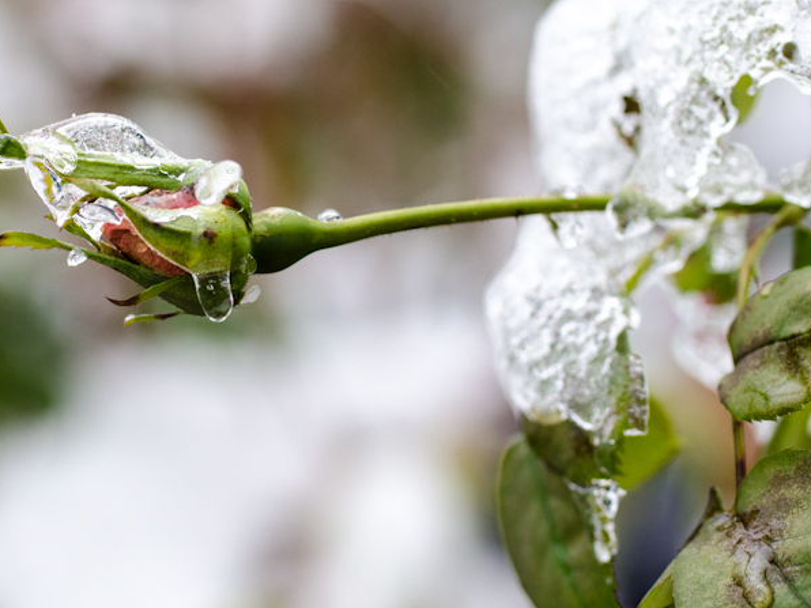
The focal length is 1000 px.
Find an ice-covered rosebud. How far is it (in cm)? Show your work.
Pixel: (142, 208)
Edges: (0, 135), (248, 276)
Apparent size = √((248 - 0)² + (276 - 135)²) = 285 px
Real size ≈ 3.4 cm
Distance from the camera = focal length · real size / apparent size = 1000 · 3.4 / 285 = 11.9 cm
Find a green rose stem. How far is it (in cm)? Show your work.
Pixel: (321, 235)
Edges: (252, 240), (783, 199)
Apparent size = √((783 - 252)² + (240 - 199)²) = 533 px
Real size ≈ 6.7 cm
Distance from the camera = focal length · real size / apparent size = 1000 · 6.7 / 533 = 12.6 cm
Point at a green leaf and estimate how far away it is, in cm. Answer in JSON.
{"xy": [795, 574], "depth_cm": 11.9}
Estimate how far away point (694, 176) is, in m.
0.150
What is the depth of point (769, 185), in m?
0.156
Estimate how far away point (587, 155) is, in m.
0.181
